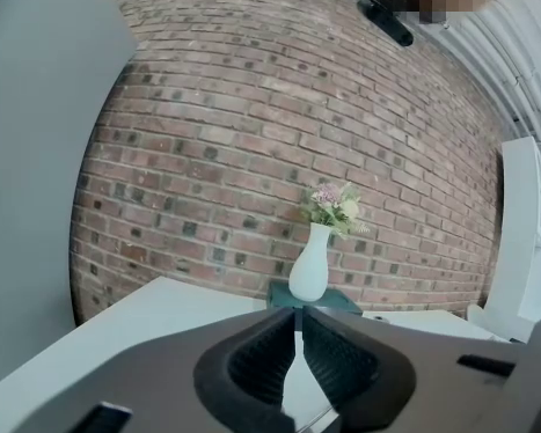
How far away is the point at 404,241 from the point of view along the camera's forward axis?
1.894 ft

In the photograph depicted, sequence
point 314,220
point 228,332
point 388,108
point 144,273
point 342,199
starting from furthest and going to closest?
point 388,108 → point 144,273 → point 314,220 → point 342,199 → point 228,332

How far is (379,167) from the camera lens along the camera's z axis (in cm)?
56.7

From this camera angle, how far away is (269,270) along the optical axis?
0.54 metres

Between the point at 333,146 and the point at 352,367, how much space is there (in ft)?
2.02

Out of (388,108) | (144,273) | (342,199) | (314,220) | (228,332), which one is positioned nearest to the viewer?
(228,332)

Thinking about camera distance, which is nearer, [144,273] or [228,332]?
[228,332]

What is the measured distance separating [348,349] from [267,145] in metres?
0.56

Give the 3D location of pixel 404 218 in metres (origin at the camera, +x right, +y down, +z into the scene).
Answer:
(0.534, 0.004, 0.577)

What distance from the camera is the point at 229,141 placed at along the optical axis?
53.3 centimetres

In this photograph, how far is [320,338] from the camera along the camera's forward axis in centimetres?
8.0

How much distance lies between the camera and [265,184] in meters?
0.54

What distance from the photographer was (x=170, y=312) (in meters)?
0.36

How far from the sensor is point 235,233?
53.6 cm

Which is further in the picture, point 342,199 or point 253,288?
point 253,288

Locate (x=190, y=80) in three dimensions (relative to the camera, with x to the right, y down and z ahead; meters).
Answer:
(-0.299, -0.479, 0.525)

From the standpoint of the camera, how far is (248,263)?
1.764 ft

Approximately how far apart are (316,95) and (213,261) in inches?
26.27

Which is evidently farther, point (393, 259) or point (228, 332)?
point (393, 259)

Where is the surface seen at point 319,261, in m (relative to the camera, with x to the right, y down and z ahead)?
(0.126, 0.118, 0.437)

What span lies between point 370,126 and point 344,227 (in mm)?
438

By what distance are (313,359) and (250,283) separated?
0.48 meters

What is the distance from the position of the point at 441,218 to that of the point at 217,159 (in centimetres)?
98.6
